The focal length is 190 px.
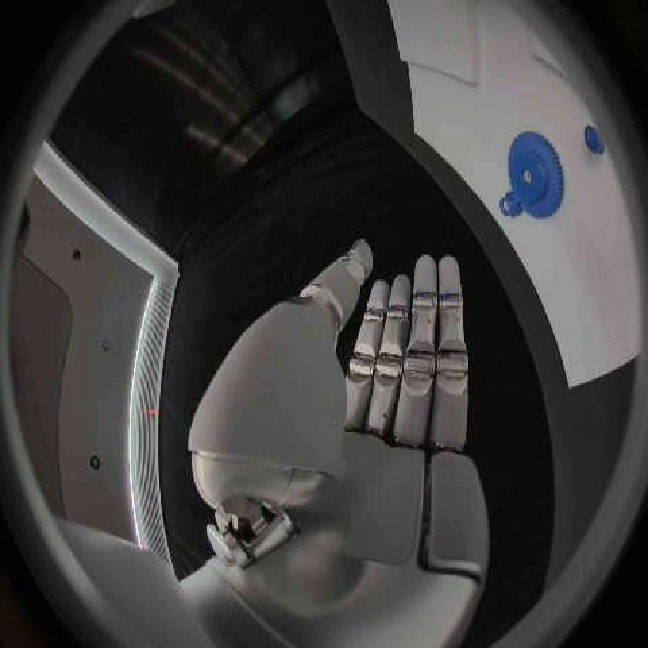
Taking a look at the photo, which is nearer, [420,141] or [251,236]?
[420,141]

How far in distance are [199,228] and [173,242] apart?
31.1cm

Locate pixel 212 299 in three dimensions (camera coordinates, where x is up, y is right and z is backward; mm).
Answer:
(145, -792, -1120)

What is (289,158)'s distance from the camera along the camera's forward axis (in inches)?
44.71

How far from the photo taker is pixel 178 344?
117.8 centimetres

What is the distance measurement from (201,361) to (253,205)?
962 millimetres

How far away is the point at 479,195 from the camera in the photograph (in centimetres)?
17.8

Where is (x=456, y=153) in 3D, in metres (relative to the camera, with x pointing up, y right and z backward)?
(0.200, 0.188, -0.182)

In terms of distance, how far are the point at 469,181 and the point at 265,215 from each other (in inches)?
47.63

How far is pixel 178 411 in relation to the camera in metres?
1.033

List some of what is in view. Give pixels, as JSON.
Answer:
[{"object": "gear", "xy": [537, 174]}, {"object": "board", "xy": [461, 56]}]

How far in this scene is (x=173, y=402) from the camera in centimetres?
107.2

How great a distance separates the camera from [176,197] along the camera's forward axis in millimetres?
1019

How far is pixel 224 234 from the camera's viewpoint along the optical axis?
125.3 cm

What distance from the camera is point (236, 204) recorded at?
1.301m

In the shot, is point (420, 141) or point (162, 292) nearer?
point (420, 141)

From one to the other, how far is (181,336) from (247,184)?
3.595ft

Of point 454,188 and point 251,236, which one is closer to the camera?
point 454,188
